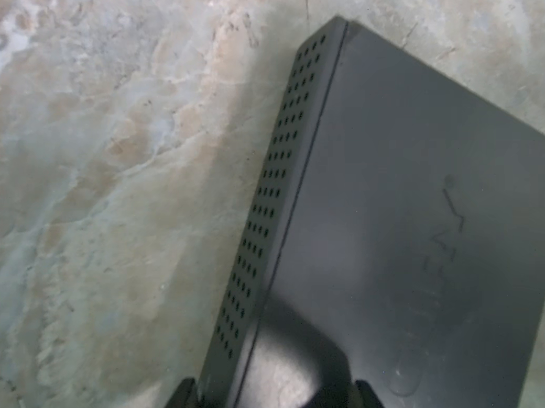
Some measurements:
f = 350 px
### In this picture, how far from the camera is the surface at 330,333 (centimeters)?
9.2

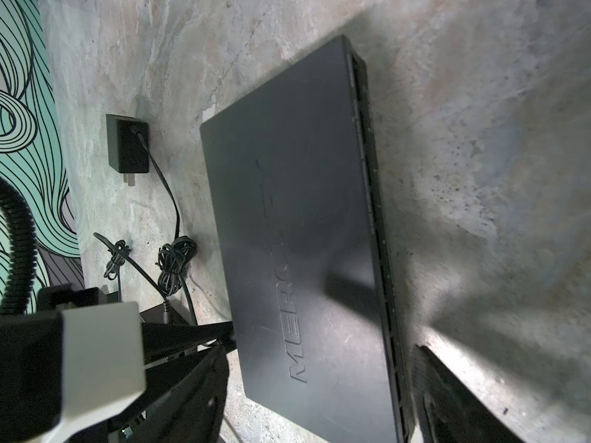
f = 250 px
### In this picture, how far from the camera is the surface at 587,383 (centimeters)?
7.1

